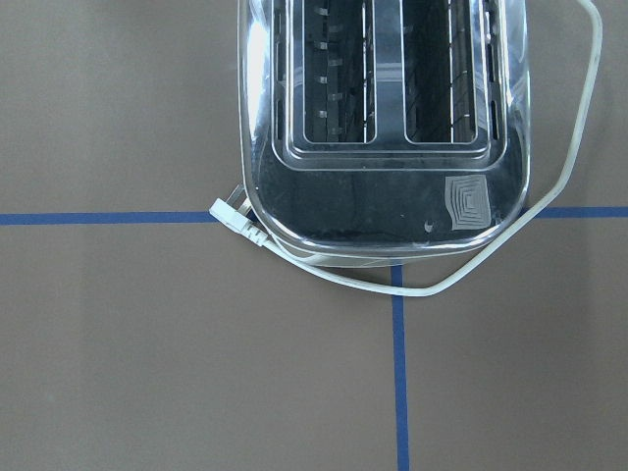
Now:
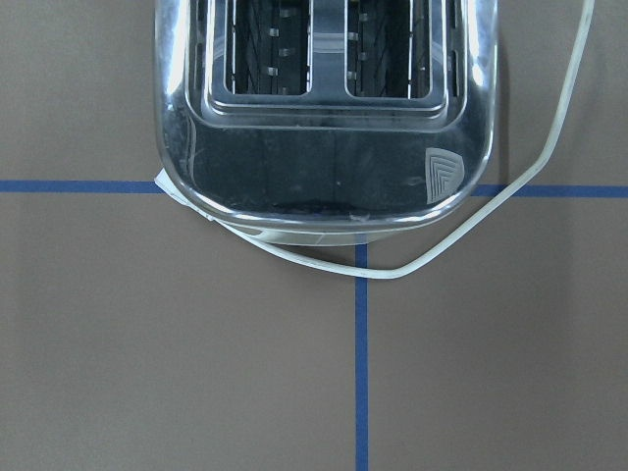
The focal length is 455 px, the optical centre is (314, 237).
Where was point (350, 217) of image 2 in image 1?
[413, 244]
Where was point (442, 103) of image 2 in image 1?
[486, 146]
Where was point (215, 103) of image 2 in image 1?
[296, 150]
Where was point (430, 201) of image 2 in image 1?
[479, 229]
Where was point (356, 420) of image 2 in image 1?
[397, 428]
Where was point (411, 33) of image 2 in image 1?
[452, 84]
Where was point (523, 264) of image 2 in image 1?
[545, 280]
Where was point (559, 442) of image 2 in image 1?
[586, 445]
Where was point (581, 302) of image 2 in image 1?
[600, 314]
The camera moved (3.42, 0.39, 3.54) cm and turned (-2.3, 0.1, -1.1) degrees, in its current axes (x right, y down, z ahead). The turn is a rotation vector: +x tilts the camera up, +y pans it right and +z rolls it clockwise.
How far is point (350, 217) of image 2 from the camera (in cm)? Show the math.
Same point in image 1: (413, 244)
Lens distortion: small
Without the rotation = (413, 244) rotated by (2.3, -0.1, 1.1) degrees = (412, 228)
Parallax in x = 412 - 350 = 62 px
Pixels from centre = 412 - 314 = 98 px
Depth = (focal length * move right - pixels from centre * move ahead) / parallax = (455 * 3.42 - 98 * 3.54) / 62 = (1556.1 - 346.92) / 62 = 1209.18 / 62 = 19.5 cm
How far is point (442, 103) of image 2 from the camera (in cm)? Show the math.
Same point in image 1: (486, 146)
Lens distortion: small
Without the rotation = (486, 146) rotated by (2.3, -0.1, 1.1) degrees = (488, 130)
Parallax in x = 488 - 442 = 46 px
Pixels from centre = 488 - 314 = 174 px
Depth = (focal length * move right - pixels from centre * move ahead) / parallax = (455 * 3.42 - 174 * 3.54) / 46 = (1556.1 - 615.96) / 46 = 940.14 / 46 = 20.4 cm
